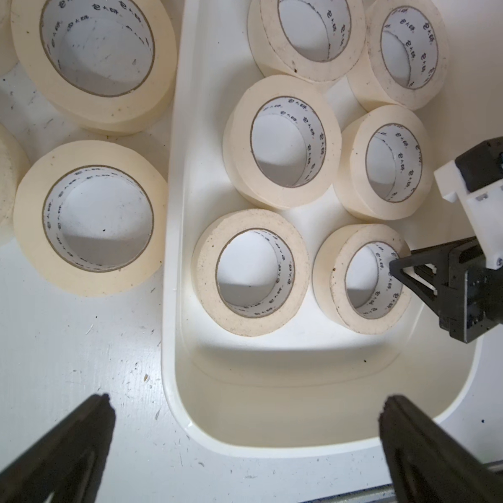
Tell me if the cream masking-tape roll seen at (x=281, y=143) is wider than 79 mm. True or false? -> true
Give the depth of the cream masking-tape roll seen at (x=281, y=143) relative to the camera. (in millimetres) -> The camera's distance to the cream masking-tape roll seen at (x=281, y=143) comes out to 306 mm.
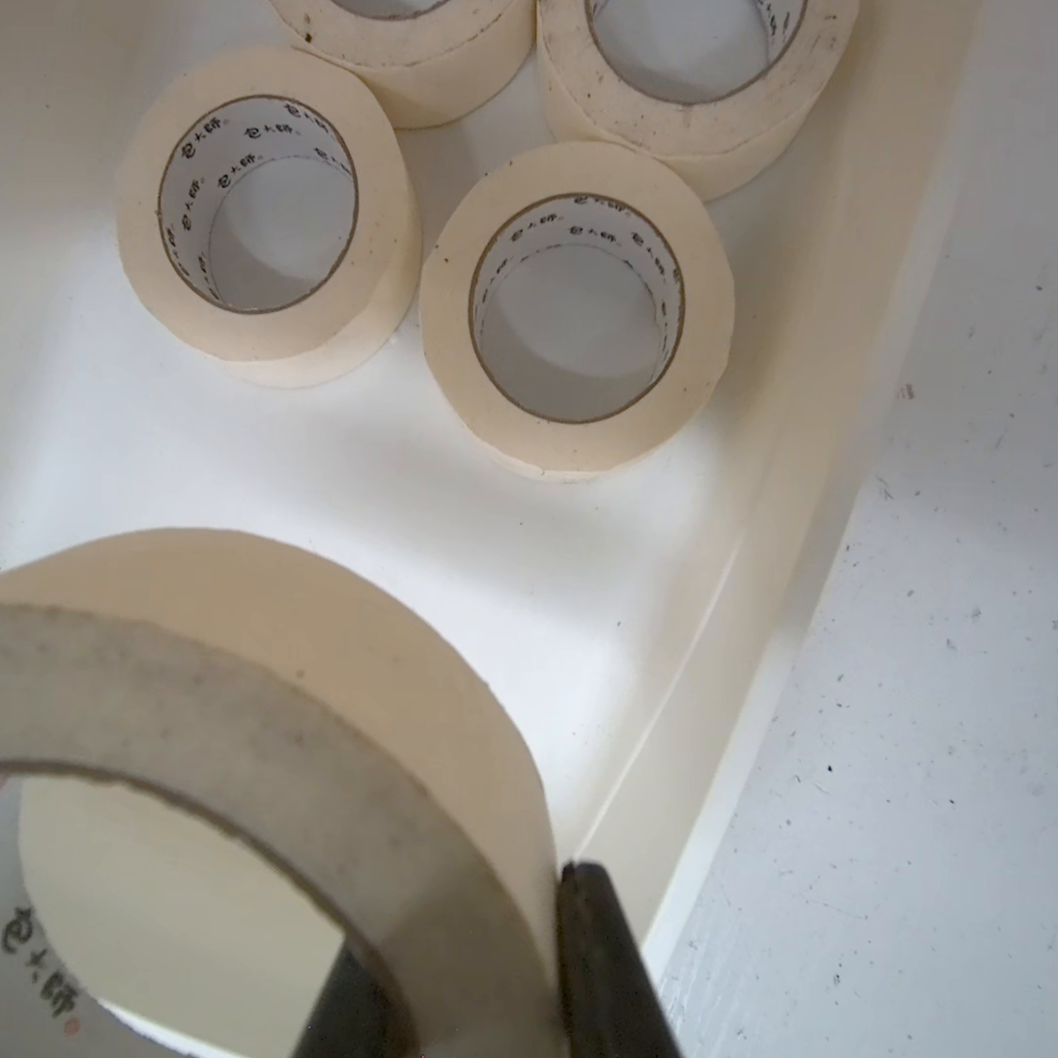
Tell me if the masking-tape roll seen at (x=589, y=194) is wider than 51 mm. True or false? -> true
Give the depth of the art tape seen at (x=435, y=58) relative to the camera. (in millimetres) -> The camera's distance to the art tape seen at (x=435, y=58) comes out to 249 mm.
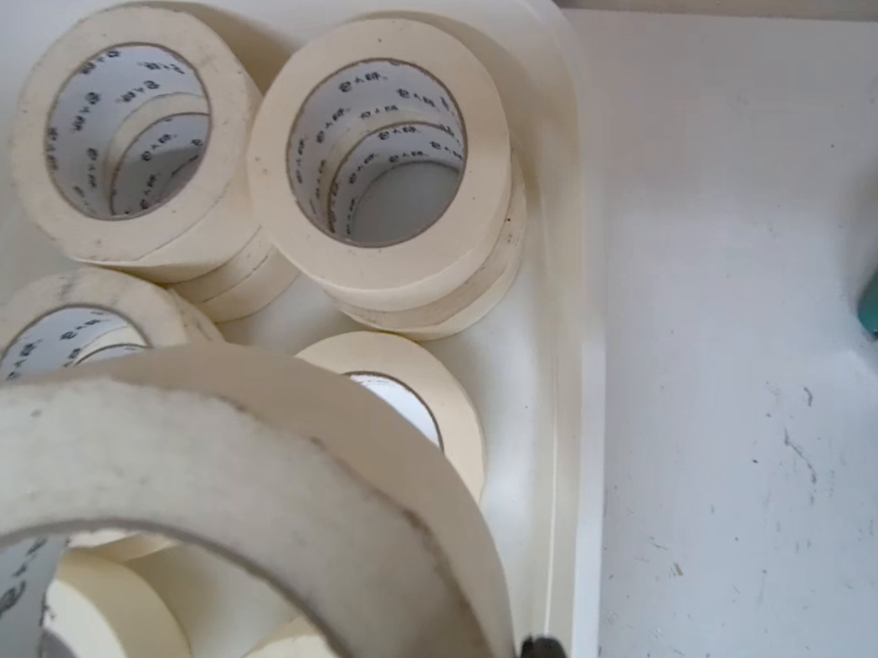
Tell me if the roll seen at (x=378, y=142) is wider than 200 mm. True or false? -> false
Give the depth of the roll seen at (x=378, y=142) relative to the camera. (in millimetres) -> The camera's distance to the roll seen at (x=378, y=142) comes out to 286 mm.
